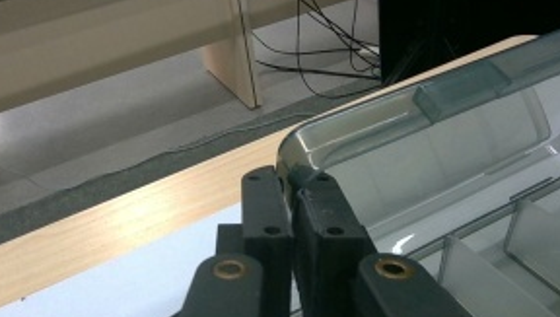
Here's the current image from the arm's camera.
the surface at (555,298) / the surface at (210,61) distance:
199 centimeters
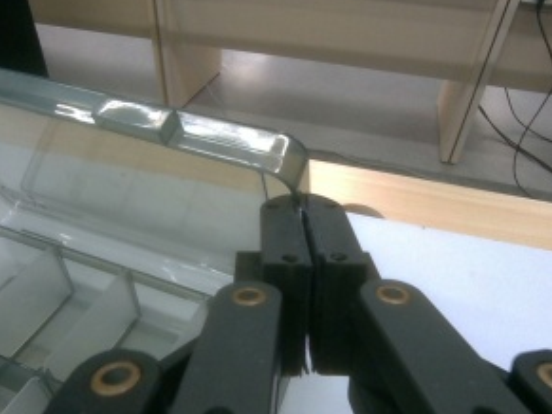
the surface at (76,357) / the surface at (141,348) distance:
4 centimeters
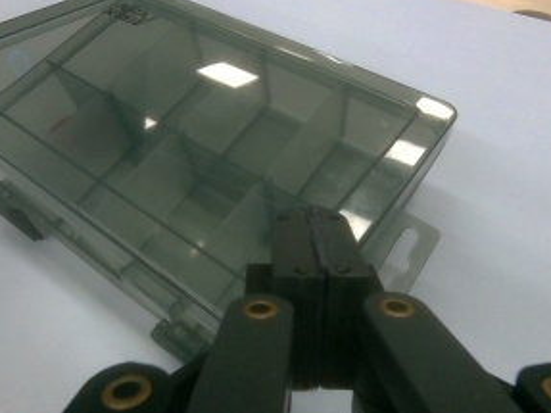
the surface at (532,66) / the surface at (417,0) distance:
9 centimeters
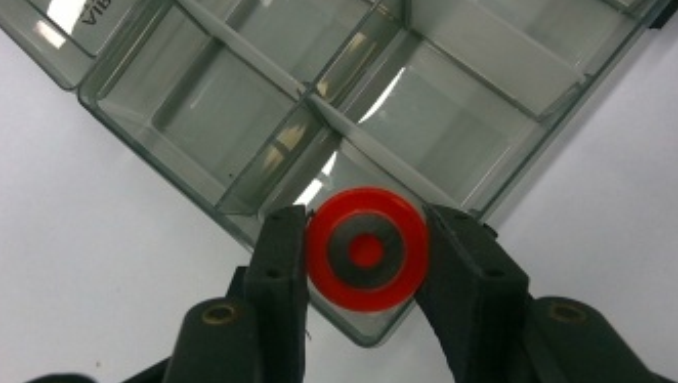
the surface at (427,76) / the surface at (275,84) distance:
6 centimeters
